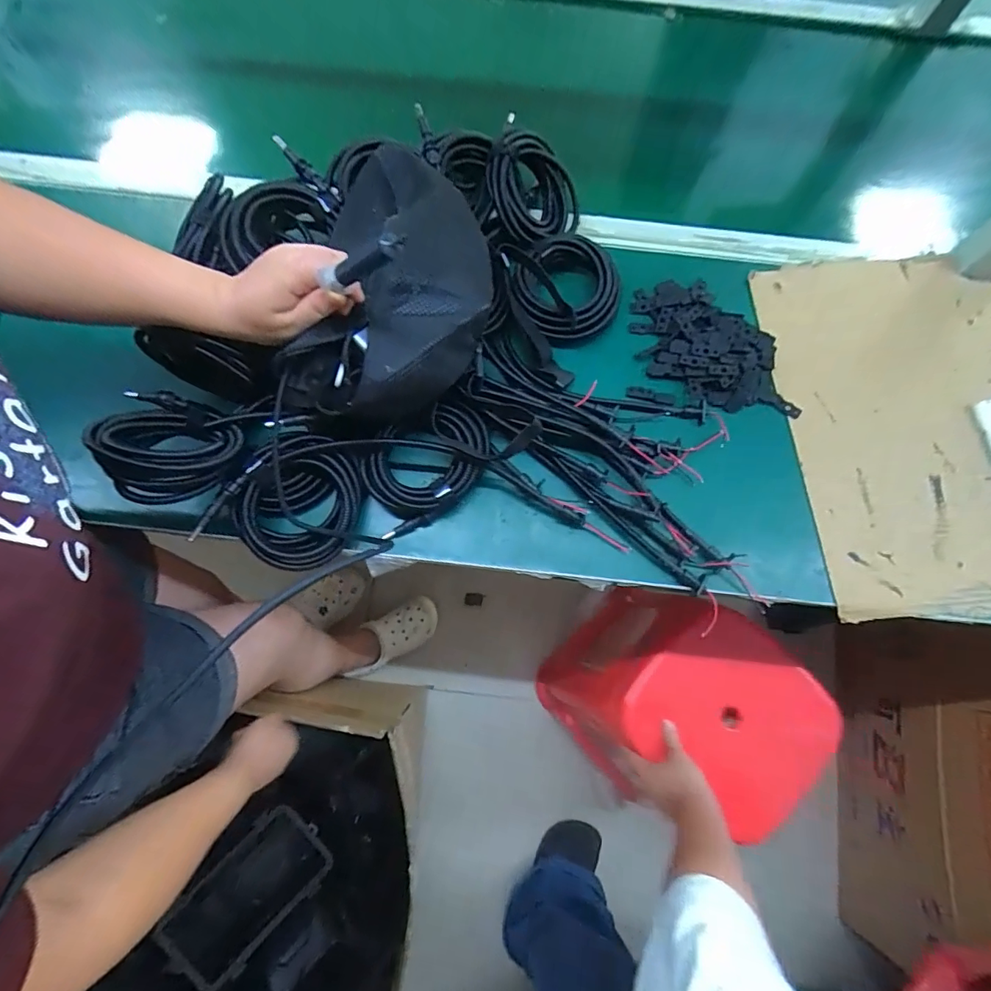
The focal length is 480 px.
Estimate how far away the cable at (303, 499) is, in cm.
47.2
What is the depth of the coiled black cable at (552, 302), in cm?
54.6
